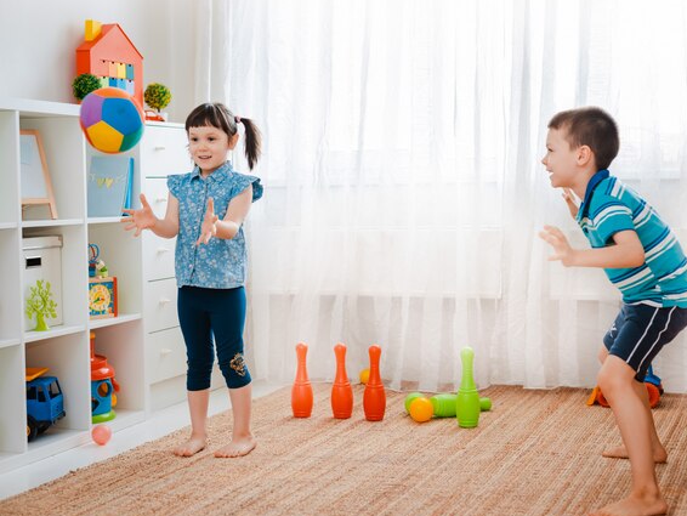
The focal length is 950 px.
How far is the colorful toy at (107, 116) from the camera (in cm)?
245.5
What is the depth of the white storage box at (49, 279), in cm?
283.6
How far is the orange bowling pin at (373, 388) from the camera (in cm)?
295.3
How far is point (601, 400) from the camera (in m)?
3.130
